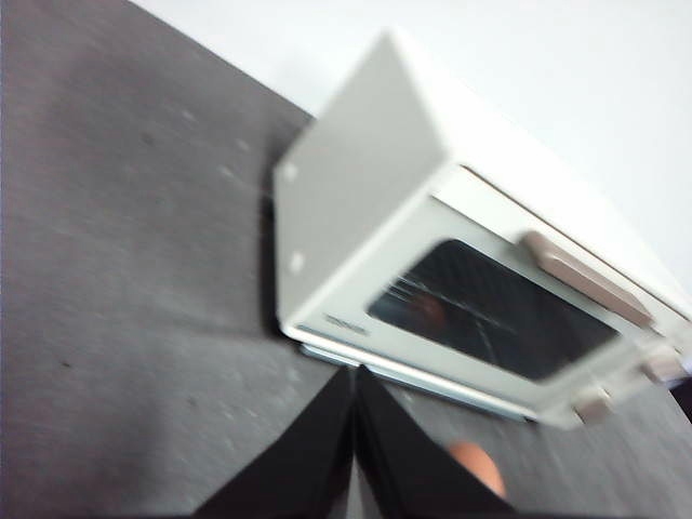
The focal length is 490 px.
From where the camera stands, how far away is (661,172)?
84.1 centimetres

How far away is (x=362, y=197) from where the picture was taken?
0.32 m

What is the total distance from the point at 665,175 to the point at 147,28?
2.732 feet

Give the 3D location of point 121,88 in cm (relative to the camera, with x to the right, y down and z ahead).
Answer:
(-22.3, -16.5, 47.4)

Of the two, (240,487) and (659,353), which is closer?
(240,487)

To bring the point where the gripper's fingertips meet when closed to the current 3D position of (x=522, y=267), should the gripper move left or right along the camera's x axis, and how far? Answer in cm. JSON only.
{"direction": "right", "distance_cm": 11.3}

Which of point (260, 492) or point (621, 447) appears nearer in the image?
point (260, 492)

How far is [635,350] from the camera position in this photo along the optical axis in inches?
17.11

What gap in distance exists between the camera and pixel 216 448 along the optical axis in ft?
0.96

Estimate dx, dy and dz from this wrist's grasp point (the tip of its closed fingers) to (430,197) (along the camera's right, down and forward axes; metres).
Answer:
(0.042, -0.065, 0.153)

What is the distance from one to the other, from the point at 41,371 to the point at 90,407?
0.101ft

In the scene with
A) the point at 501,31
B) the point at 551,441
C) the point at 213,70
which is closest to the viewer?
the point at 551,441

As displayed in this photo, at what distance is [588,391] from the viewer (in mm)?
476

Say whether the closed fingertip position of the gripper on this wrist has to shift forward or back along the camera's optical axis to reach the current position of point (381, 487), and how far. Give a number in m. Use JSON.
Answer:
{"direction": "back", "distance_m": 0.045}

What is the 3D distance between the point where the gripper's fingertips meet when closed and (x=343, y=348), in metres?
0.25

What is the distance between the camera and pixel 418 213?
0.928 feet

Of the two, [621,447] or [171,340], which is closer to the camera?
[171,340]

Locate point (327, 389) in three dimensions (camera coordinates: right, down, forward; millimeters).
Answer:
(-6, 28, 105)

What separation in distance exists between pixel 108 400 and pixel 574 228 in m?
0.29

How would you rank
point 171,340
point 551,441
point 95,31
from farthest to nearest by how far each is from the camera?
point 551,441 > point 95,31 > point 171,340

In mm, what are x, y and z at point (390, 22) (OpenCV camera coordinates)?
(49, -320, 663)

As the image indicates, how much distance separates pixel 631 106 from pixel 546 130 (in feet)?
0.42

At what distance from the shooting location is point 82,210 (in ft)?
1.13

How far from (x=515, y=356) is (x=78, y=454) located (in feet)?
1.07

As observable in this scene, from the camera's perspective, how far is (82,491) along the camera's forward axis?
23.3cm

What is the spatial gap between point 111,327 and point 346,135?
8.28 inches

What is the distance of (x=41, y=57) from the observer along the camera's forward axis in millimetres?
425
